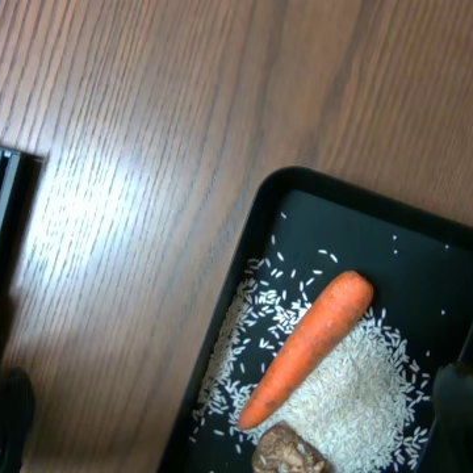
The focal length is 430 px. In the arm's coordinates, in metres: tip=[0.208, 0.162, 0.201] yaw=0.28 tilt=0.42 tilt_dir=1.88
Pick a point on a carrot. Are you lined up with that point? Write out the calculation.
Carrot: pixel (334, 314)
Where the gripper would land: (236, 276)
Gap right in the picture ≈ 0.063 m
Gap up in the picture ≈ -0.022 m
Picture right, in the arm's axes = (cos(yaw), sin(yaw)) = (cos(0.28), sin(0.28)) = (0.961, 0.276)
Picture up, in the arm's axes = (-sin(yaw), cos(yaw)) = (-0.276, 0.961)
Move = gap right · picture right + gap up · picture up = 0.063 · (0.961, 0.276) + (-0.022) · (-0.276, 0.961) = (0.067, -0.004) m
New position = tip + move = (0.208, 0.162) + (0.067, -0.004) = (0.275, 0.158) m
Length of the move = √(0.067² + (-0.004)²) = 0.067 m
Lined up (within 0.02 m)? 0.067 ≥ 0.02, so no
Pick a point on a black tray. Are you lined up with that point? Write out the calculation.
Black tray: pixel (457, 277)
Where the gripper would land: (236, 276)
Gap right in the picture ≈ 0.155 m
Gap up in the picture ≈ -0.001 m
Picture right, in the arm's axes = (cos(yaw), sin(yaw)) = (cos(0.28), sin(0.28)) = (0.961, 0.276)
Picture up, in the arm's axes = (-sin(yaw), cos(yaw)) = (-0.276, 0.961)
Move = gap right · picture right + gap up · picture up = 0.155 · (0.961, 0.276) + (-0.001) · (-0.276, 0.961) = (0.149, 0.042) m
New position = tip + move = (0.208, 0.162) + (0.149, 0.042) = (0.357, 0.204) m
Length of the move = √(0.149² + 0.042²) = 0.155 m
Lined up (within 0.02 m)? 0.155 ≥ 0.02, so no
